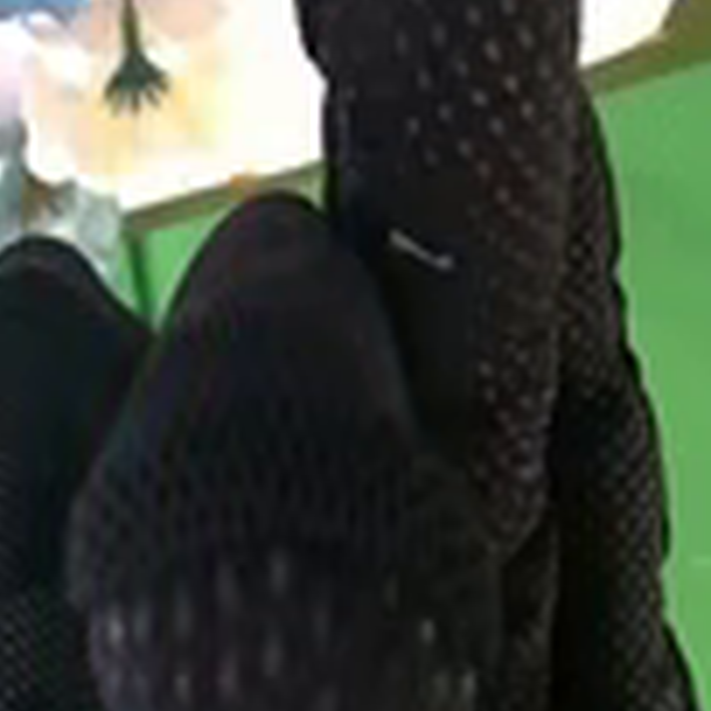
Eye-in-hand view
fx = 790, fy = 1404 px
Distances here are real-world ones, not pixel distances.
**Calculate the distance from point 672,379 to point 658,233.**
0.111 m.

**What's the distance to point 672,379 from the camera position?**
1.042 m.

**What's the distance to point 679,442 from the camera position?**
1.042 m.

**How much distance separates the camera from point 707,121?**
1.037 m.

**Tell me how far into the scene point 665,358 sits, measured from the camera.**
1.043 m.

